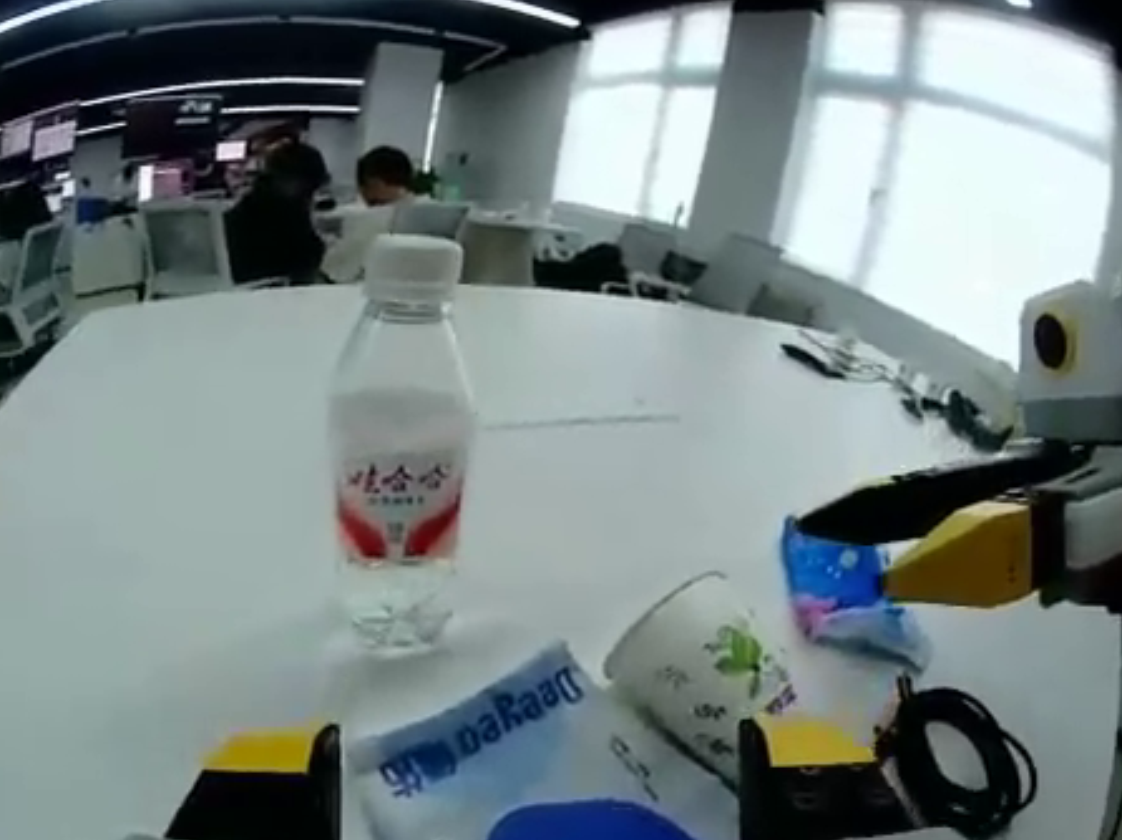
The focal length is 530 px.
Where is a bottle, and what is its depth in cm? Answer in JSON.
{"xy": [401, 396], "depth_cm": 16.8}
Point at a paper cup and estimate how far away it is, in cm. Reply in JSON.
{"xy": [698, 667], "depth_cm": 18.9}
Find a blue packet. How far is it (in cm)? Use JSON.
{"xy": [841, 609], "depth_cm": 28.2}
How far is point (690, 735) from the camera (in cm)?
19.0
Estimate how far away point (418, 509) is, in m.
0.188
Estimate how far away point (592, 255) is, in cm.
247.9
